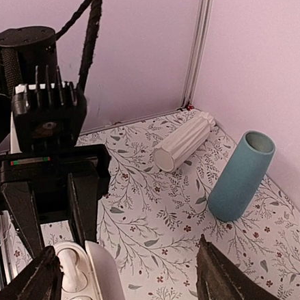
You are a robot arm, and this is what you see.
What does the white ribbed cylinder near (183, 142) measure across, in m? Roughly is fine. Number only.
0.08
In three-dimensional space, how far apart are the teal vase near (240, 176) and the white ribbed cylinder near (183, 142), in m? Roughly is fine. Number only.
0.20
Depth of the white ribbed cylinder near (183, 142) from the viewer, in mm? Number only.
592
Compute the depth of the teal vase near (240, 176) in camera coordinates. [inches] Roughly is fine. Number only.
16
